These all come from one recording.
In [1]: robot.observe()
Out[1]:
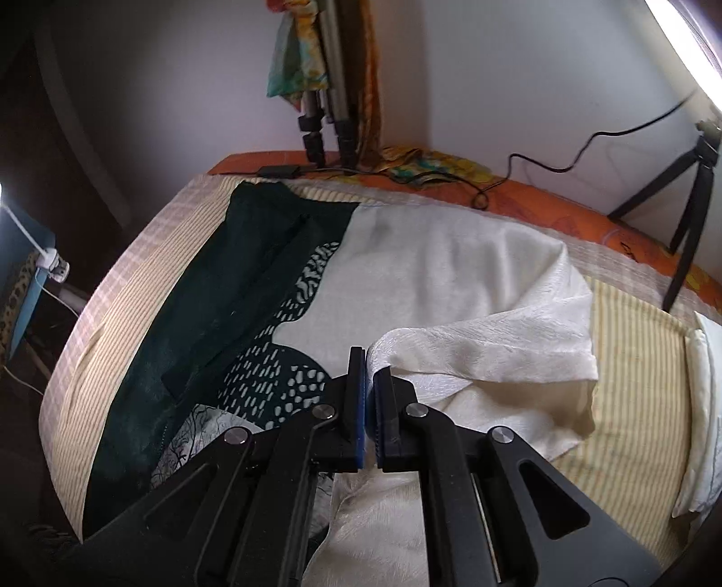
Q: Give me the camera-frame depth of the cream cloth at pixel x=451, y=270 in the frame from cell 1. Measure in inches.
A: 8 inches
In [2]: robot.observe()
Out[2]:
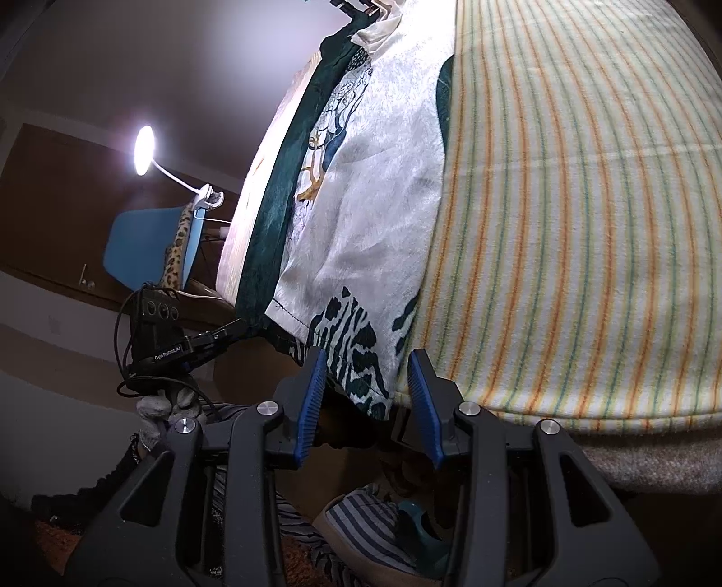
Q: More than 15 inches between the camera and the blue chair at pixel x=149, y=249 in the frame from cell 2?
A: Yes
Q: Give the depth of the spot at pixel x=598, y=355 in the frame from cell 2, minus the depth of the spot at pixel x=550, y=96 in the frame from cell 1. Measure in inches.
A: -5 inches
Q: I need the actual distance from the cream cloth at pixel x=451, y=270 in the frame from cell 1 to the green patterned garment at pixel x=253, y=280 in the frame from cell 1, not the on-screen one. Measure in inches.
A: 7 inches
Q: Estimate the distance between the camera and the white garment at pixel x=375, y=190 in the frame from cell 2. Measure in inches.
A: 6 inches
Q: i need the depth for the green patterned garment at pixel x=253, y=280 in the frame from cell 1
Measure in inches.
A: 9 inches
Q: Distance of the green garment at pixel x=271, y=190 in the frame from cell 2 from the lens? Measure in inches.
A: 12 inches
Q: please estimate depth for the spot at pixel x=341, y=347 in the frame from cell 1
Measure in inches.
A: 8 inches
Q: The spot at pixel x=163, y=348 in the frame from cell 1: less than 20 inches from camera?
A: Yes
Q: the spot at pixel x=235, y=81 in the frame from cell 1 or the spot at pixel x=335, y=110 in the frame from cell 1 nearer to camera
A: The spot at pixel x=335, y=110 in the frame from cell 1
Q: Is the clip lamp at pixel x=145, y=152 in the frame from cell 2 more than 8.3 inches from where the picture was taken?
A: Yes
